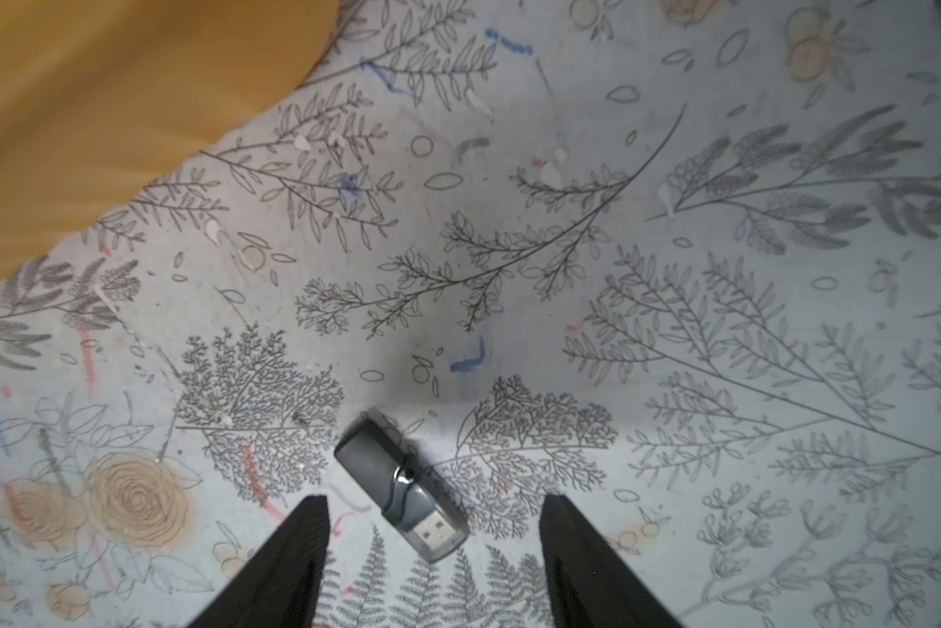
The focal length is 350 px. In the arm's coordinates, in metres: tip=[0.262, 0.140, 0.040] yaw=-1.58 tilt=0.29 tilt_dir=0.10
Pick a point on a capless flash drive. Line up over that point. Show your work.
Capless flash drive: at (401, 487)
Where the gripper would land: (439, 450)
Gap right in the picture ≈ -0.012 m
Gap up in the picture ≈ -0.008 m
Picture right, in the arm's axes = (cos(yaw), sin(yaw)) = (cos(-1.58), sin(-1.58)) = (-0.009, -1.000)
Picture up, in the arm's axes = (-sin(yaw), cos(yaw)) = (1.000, -0.009)
Move = gap right × picture right + gap up × picture up = -0.012 × (-0.009, -1.000) + (-0.008) × (1.000, -0.009) = (-0.008, 0.012) m
New position = tip + move = (0.262, 0.140) + (-0.008, 0.012) = (0.254, 0.152) m
Distance to move = √((-0.008)² + 0.012²) = 0.014 m
Lined up to begin with (within 0.02 m)? 0.014 < 0.02, so yes
